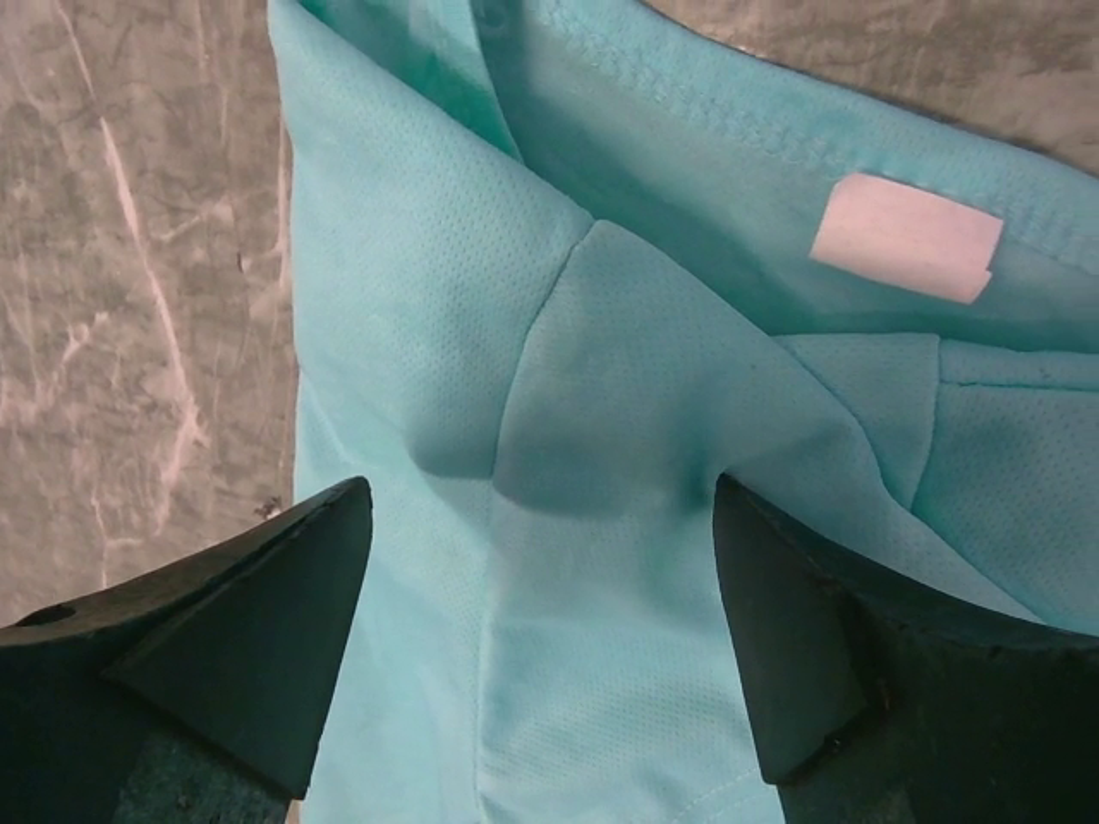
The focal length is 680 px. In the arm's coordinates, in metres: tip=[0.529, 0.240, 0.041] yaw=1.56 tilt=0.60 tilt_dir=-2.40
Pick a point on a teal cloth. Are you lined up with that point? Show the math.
Teal cloth: pixel (567, 313)
Going straight down, the gripper lands at: (539, 492)
Error right in the picture ≈ 0.010 m
Error up in the picture ≈ 0.043 m
Picture right, in the arm's axes = (cos(yaw), sin(yaw)) = (cos(1.56), sin(1.56)) = (0.011, 1.000)
Picture up, in the arm's axes = (-sin(yaw), cos(yaw)) = (-1.000, 0.011)
Move = error right × picture right + error up × picture up = 0.010 × (0.011, 1.000) + 0.043 × (-1.000, 0.011) = (-0.043, 0.010) m
Target = tip + move = (0.529, 0.240) + (-0.043, 0.010) = (0.486, 0.250) m
Distance to move = √((-0.043)² + 0.010²) = 0.044 m
Lined up (within 0.02 m)? 0.044 ≥ 0.02, so no
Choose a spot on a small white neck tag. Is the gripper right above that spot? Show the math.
Small white neck tag: pixel (890, 232)
Going straight down, the gripper lands at: (539, 492)
Error right in the picture ≈ 0.060 m
Error up in the picture ≈ 0.059 m
Picture right, in the arm's axes = (cos(yaw), sin(yaw)) = (cos(1.56), sin(1.56)) = (0.011, 1.000)
Picture up, in the arm's axes = (-sin(yaw), cos(yaw)) = (-1.000, 0.011)
Move = error right × picture right + error up × picture up = 0.060 × (0.011, 1.000) + 0.059 × (-1.000, 0.011) = (-0.058, 0.061) m
Target = tip + move = (0.529, 0.240) + (-0.058, 0.061) = (0.471, 0.301) m
Distance to move = √((-0.058)² + 0.061²) = 0.084 m
Lined up (within 0.02 m)? 0.084 ≥ 0.02, so no
